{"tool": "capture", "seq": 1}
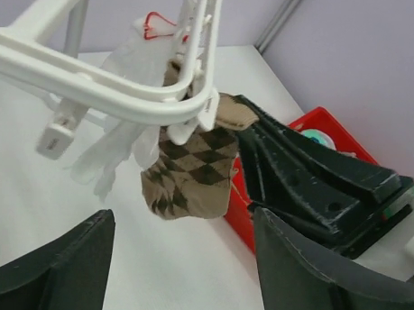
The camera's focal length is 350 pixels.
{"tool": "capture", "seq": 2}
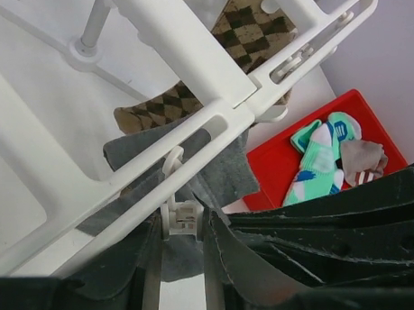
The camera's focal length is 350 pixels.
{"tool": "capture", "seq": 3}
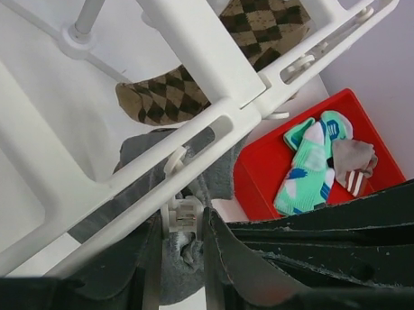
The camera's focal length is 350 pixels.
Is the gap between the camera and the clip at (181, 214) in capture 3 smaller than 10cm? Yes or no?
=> No
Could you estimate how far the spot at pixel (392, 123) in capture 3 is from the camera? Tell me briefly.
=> 87.7cm or so.
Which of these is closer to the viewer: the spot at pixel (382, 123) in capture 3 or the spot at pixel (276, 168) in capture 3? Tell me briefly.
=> Looks like the spot at pixel (276, 168) in capture 3.
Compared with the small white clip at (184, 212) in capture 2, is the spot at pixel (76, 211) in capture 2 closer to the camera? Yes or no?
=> Yes
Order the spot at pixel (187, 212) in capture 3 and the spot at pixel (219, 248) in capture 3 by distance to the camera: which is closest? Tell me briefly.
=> The spot at pixel (219, 248) in capture 3 is the nearer one.
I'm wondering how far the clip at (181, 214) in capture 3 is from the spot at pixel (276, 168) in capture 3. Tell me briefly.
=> About 61.4cm, straight-line.
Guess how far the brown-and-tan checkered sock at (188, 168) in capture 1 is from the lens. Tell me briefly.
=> About 29.6cm.
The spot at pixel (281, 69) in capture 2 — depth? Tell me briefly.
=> 17.8cm from the camera.
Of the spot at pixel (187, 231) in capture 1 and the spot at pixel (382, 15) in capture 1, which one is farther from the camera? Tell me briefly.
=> I'd go with the spot at pixel (382, 15) in capture 1.
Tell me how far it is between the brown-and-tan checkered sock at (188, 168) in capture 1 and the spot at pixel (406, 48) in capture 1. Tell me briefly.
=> That's roughly 73.6cm.
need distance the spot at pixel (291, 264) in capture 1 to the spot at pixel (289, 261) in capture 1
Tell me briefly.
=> About 0.2cm, straight-line.
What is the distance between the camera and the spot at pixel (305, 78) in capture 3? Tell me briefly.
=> 18.0cm or so.
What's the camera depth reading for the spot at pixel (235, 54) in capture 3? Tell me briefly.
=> Depth: 15.6cm.
